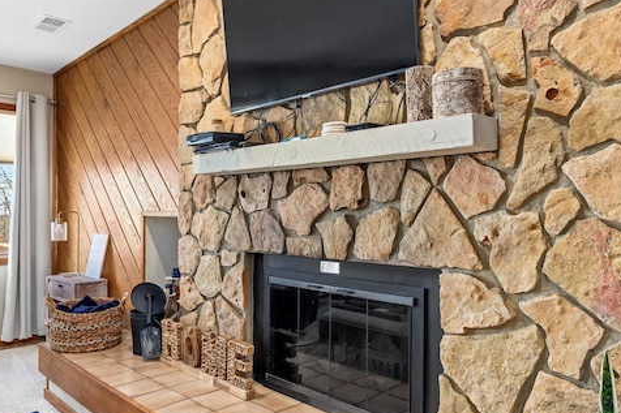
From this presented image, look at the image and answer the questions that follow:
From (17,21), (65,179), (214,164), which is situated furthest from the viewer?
(65,179)

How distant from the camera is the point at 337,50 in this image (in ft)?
6.86

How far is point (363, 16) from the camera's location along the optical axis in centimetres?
199

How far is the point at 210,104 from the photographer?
2.81m

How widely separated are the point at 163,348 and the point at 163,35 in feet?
6.75

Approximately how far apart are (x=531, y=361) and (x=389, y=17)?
51.0 inches

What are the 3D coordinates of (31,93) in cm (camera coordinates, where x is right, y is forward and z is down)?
(-256, 461, -104)

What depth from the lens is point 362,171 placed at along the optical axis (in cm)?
207

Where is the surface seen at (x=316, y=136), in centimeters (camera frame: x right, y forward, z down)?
(2, 226, -31)

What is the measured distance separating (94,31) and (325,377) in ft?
9.82

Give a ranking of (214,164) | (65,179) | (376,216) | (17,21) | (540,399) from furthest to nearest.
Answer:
(65,179)
(17,21)
(214,164)
(376,216)
(540,399)

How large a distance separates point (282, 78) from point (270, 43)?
181mm

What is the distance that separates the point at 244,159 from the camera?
2.34 meters

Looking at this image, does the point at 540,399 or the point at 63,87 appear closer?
the point at 540,399

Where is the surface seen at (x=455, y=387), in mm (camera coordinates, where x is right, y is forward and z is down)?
(508, 1771, 634)

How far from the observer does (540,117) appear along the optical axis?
1585 millimetres

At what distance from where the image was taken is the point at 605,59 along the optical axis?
1.46m

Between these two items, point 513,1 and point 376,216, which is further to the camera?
point 376,216

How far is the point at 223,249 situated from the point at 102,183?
6.17ft

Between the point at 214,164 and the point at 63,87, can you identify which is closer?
the point at 214,164

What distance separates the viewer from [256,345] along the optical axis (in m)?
2.61

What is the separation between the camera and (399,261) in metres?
1.93

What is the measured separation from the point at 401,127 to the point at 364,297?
76cm
